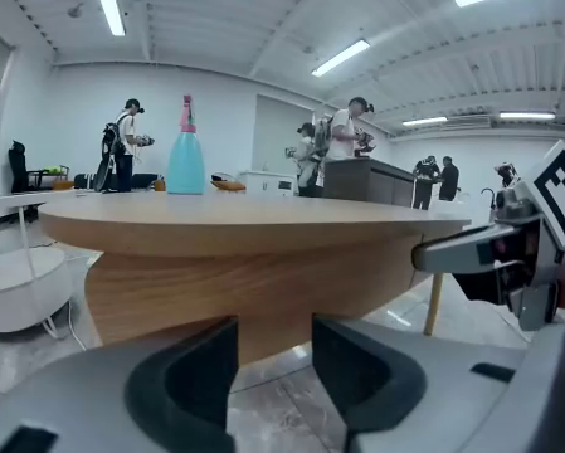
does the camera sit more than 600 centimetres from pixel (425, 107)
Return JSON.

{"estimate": false}

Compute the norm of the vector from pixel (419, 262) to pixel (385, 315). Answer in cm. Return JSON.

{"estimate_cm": 72}

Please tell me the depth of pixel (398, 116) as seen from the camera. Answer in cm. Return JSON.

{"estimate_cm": 392}

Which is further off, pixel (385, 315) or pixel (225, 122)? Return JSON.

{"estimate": "pixel (225, 122)"}

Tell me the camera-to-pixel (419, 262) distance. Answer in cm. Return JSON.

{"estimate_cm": 15}

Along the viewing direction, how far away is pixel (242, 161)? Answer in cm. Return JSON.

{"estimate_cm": 345}

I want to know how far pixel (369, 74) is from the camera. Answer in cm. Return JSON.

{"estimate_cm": 275}

